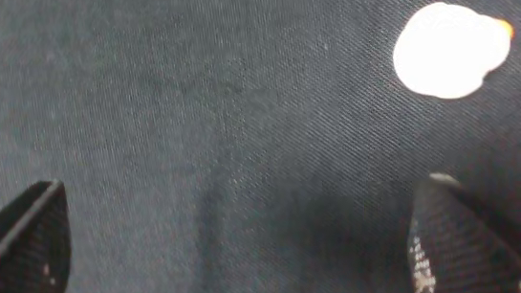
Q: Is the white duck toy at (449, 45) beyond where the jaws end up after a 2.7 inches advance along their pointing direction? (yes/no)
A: Yes
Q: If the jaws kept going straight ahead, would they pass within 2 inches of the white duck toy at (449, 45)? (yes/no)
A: No
